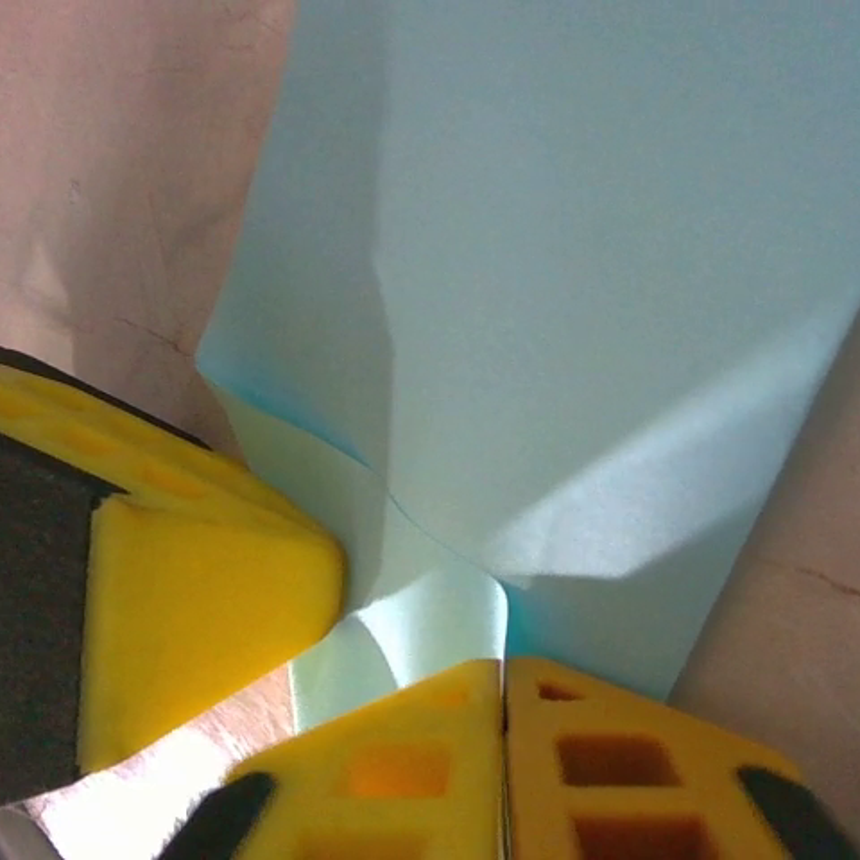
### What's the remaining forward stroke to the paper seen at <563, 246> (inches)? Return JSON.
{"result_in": 0.8}

